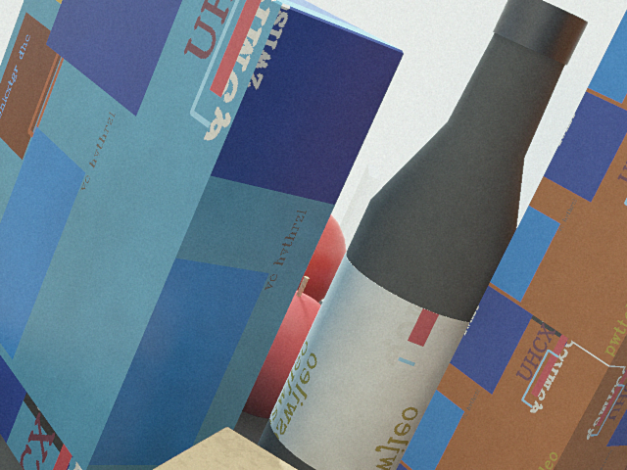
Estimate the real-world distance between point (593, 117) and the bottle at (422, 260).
7.8 centimetres
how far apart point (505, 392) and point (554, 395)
2.0 centimetres
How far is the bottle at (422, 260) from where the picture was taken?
39.2 centimetres
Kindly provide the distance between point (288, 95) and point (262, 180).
3.0 centimetres
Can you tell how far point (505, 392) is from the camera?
38.6 centimetres
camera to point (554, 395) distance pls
37.3 centimetres
